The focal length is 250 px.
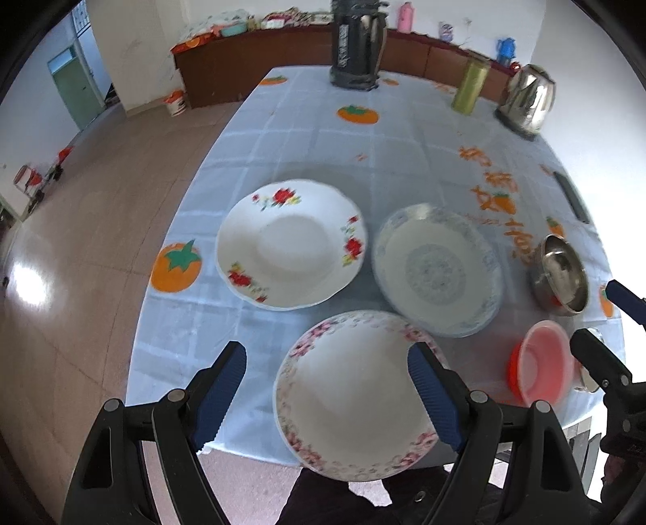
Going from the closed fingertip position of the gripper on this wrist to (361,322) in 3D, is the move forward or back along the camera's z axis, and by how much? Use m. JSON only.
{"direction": "forward", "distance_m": 0.117}

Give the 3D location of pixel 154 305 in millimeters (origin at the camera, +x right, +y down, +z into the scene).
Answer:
(-231, 37, 276)

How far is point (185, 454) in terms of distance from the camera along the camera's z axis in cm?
4.9

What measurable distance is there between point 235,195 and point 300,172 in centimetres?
10.7

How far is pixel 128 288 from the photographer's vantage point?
1176 mm

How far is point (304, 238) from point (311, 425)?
219 millimetres

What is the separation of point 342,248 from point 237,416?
226 millimetres

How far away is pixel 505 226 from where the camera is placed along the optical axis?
32.7 centimetres

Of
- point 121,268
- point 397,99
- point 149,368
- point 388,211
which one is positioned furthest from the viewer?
point 121,268

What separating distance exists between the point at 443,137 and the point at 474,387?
47.4 cm

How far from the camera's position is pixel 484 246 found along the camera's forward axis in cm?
28.2

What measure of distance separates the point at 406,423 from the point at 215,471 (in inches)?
44.41

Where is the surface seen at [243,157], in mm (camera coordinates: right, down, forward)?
(-145, -212, 384)

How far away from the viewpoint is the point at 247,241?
0.300m

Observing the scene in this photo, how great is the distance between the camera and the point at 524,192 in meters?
0.368

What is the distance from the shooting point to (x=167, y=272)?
0.295 m

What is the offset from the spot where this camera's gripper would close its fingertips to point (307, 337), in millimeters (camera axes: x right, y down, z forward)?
(-18, 23, 105)

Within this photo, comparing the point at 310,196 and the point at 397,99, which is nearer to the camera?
the point at 310,196

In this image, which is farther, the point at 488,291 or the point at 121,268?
the point at 121,268

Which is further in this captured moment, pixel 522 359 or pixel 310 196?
pixel 310 196

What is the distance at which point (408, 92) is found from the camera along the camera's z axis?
0.516 m

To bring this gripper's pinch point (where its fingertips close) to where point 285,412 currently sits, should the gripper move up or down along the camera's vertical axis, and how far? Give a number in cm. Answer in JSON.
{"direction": "down", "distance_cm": 9.3}

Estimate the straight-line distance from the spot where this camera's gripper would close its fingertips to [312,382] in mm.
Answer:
129

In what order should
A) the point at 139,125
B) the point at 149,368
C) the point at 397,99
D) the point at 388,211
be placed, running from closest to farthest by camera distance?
1. the point at 149,368
2. the point at 388,211
3. the point at 397,99
4. the point at 139,125

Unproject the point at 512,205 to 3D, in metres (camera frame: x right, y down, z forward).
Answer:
(0.343, -0.133, 0.348)

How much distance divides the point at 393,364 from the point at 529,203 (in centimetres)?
42.8

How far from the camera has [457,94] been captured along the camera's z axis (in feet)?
1.509
